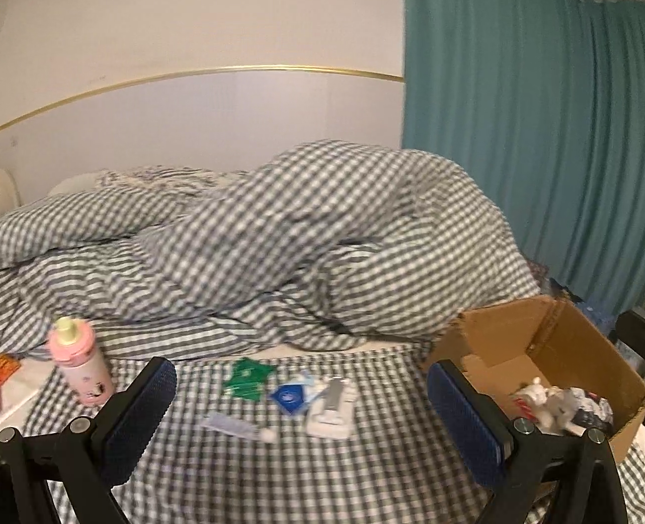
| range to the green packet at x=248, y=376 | 0.456 meters |
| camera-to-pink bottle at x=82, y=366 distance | 0.327 meters |
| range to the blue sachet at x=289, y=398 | 0.414 meters |
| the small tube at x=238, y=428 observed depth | 0.375 meters |
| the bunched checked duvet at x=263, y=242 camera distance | 0.432 meters |
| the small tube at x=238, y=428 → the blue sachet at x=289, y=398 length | 0.087 meters |
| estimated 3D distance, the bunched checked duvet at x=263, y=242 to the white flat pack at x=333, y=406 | 0.260 meters |
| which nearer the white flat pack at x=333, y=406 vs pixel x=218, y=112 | the white flat pack at x=333, y=406 |
